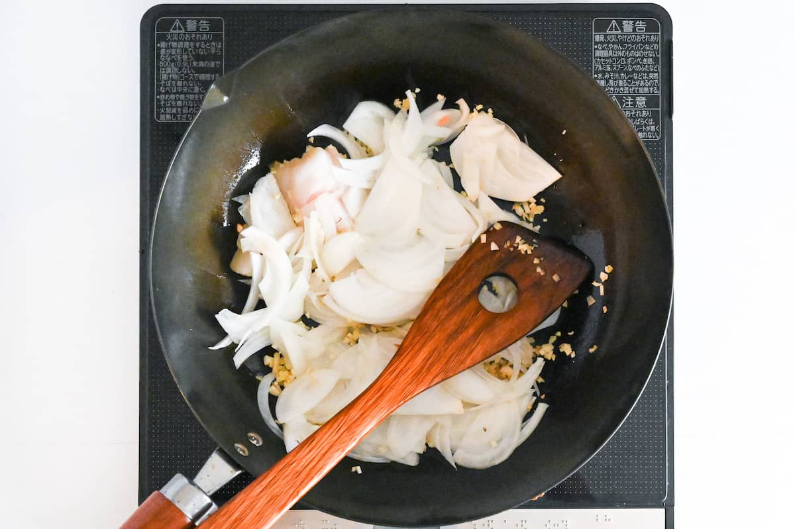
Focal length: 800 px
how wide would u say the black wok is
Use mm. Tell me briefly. Maybe 279 mm.
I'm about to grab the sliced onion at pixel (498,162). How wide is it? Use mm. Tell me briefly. Looks like 43 mm.
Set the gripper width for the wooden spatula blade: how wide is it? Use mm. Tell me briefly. About 53 mm, judging by the image.
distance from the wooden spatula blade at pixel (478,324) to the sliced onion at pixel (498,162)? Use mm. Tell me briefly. ~91 mm
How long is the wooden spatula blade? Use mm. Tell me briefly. About 111 mm, I think.
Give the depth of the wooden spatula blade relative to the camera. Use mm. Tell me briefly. Looks like 425 mm.
